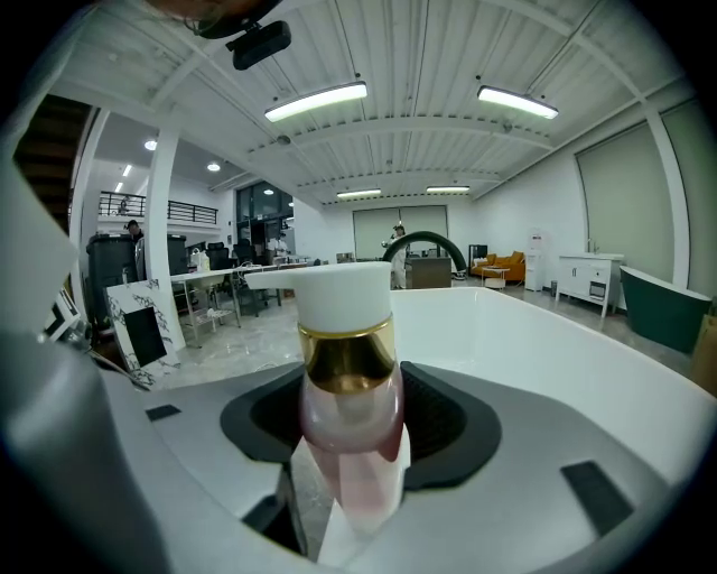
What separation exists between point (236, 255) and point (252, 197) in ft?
15.12

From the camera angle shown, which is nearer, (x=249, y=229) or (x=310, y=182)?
(x=310, y=182)

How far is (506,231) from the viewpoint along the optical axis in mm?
3577

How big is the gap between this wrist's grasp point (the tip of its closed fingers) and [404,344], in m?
1.06

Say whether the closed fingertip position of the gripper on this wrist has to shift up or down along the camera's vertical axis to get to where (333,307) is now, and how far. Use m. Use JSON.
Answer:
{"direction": "up", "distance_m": 0.043}

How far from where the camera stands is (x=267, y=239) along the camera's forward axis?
6.11 meters

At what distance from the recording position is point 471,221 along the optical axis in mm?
4783

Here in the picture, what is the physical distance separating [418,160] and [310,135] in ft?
7.72

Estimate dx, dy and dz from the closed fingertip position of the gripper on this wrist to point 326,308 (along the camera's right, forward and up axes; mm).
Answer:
(-6, -40, 42)

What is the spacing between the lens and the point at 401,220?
5.23m

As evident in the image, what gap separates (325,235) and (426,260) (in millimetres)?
4498

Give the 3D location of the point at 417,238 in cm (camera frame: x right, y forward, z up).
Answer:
(13.1, 36.3, 9.9)

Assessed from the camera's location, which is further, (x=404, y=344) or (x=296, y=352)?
(x=296, y=352)

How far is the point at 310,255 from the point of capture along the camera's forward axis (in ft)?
19.16

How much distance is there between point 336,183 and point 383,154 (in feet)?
5.22

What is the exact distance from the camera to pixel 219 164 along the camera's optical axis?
14.278 feet

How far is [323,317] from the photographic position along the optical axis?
0.07 metres

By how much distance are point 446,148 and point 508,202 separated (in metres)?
2.36

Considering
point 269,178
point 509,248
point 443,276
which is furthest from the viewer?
point 509,248

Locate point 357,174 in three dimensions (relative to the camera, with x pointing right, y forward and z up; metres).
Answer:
(-0.029, 3.788, 2.679)

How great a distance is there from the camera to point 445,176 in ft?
11.74

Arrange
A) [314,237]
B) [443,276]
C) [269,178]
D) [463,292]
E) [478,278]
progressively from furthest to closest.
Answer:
[314,237] > [478,278] > [269,178] > [443,276] > [463,292]

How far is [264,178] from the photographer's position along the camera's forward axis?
293.2 cm

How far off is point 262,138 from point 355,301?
3390 mm

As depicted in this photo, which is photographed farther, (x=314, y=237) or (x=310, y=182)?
(x=314, y=237)

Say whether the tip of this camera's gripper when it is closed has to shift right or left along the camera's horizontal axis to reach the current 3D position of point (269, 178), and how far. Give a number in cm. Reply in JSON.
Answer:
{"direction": "left", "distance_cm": 189.3}

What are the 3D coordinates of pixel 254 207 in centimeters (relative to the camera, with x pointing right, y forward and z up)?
(-434.3, 607.0, 309.1)
